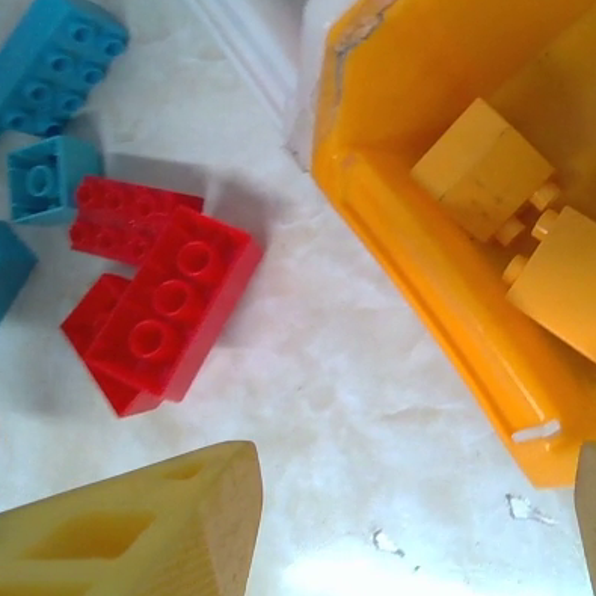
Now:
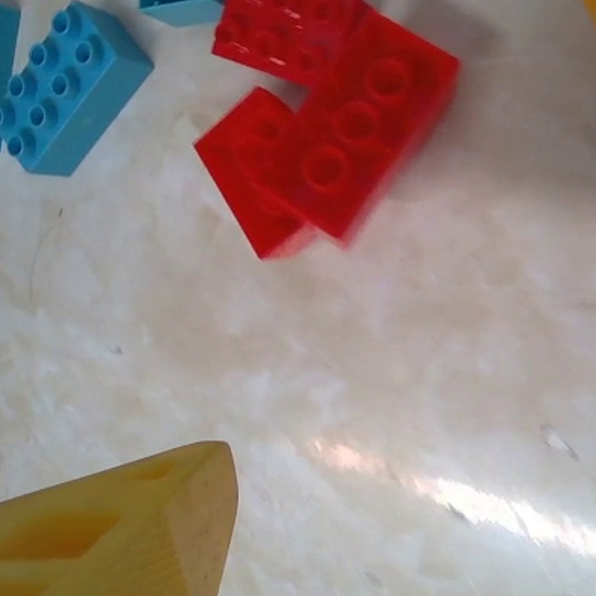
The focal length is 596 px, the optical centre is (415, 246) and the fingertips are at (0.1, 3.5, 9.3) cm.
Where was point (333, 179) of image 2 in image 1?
[156, 347]
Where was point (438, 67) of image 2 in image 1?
[234, 242]
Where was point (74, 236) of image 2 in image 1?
out of view
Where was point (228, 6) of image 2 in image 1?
[79, 211]
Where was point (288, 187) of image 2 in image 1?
[119, 360]
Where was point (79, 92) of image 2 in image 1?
out of view
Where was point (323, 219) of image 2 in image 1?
[149, 382]
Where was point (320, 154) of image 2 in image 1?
[143, 328]
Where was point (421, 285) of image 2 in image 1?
[261, 418]
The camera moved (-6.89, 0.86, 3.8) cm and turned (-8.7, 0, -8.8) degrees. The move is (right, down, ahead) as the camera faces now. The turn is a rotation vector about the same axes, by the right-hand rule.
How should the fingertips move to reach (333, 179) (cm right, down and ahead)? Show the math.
Match in image 1: (156, 347)
Lens distortion: small
Corrected for the turn = (156, 347) rotated by (8.7, 0, 8.8) degrees = (153, 216)
Shift in x = 153 - 333 = -180 px
Pixels from centre = 153 - 415 = -262 px
Depth = (focal length * move right - pixels from centre * move ahead) / shift = (596 * (-6.89) - (-262) * 3.8) / (-180) = (-4106.44 - (-995.6)) / (-180) = -3110.84 / (-180) = 17.3 cm
Right of the camera = (x - centre x) * depth / focal length = (333 - 415) * 17.3 / 596 = -2.4 cm
Down from the camera = (y - centre y) * depth / focal length = (179 - 246) * 17.3 / 596 = -1.9 cm
From the fingertips = (right, down, depth) - fingertips = (-2.4, -1.9, 17.3) - (0.1, 3.5, 9.3) = (-2.5, -5.4, 8.0) cm
Between the fingers? no
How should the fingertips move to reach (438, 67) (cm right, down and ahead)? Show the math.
Match in image 1: (234, 242)
Lens distortion: small
Corrected for the turn = (234, 242) rotated by (8.7, 0, 8.8) degrees = (241, 123)
Shift in x = 241 - 438 = -197 px
Pixels from centre = 241 - 415 = -174 px
Depth = (focal length * move right - pixels from centre * move ahead) / shift = (596 * (-6.89) - (-174) * 3.8) / (-197) = (-4106.44 - (-661.2)) / (-197) = -3445.24 / (-197) = 17.5 cm
Right of the camera = (x - centre x) * depth / focal length = (438 - 415) * 17.5 / 596 = 0.7 cm
Down from the camera = (y - centre y) * depth / focal length = (67 - 246) * 17.5 / 596 = -5.3 cm
From the fingertips = (right, down, depth) - fingertips = (0.7, -5.3, 17.5) - (0.1, 3.5, 9.3) = (0.6, -8.8, 8.2) cm
Between the fingers? no
